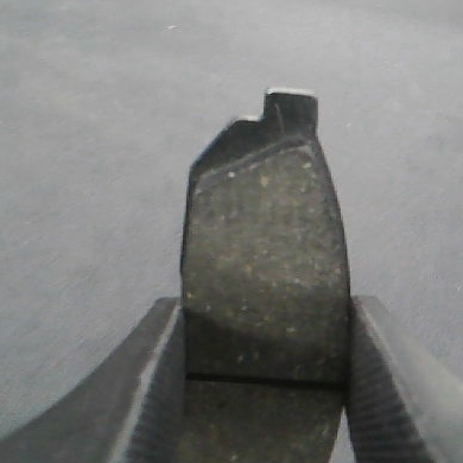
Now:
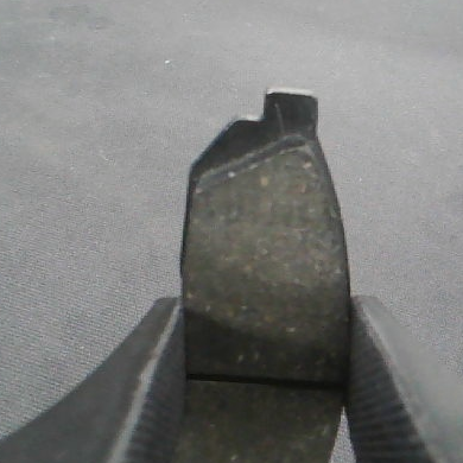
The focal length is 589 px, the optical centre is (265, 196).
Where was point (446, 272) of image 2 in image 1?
[425, 197]
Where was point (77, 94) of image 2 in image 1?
[91, 54]
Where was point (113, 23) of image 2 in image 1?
out of view
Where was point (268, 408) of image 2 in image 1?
moved
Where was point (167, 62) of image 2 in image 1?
[171, 27]
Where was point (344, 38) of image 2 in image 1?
[332, 7]
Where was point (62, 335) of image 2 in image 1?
[93, 246]
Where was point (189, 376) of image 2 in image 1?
on the gripper
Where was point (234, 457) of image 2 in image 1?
moved
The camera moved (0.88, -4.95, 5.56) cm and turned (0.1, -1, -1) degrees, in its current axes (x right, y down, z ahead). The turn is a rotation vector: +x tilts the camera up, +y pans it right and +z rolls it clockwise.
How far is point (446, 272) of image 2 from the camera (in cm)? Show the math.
In image 1: (425, 197)
Lens distortion: small
Corrected for the turn = (425, 197) rotated by (-0.1, 1, 1) degrees = (436, 201)
Disparity in y = 201 - 272 = -71 px
Pixels from centre = 201 - 196 = 5 px
Depth = (focal length * move down - pixels from centre * move ahead) / disparity = (589 * (-4.95) - 5 * 5.56) / (-71) = (-2915.55 - 27.8) / (-71) = -2943.35 / (-71) = 41.5 cm
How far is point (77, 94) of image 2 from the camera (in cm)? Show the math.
In image 1: (91, 54)
Lens distortion: small
Corrected for the turn = (91, 54) rotated by (-0.1, 1, 1) degrees = (105, 53)
Disparity in y = 53 - 94 = -41 px
Pixels from centre = 53 - 196 = -143 px
Depth = (focal length * move down - pixels from centre * move ahead) / disparity = (589 * (-4.95) - (-143) * 5.56) / (-41) = (-2915.55 - (-795.08)) / (-41) = -2120.47 / (-41) = 51.7 cm
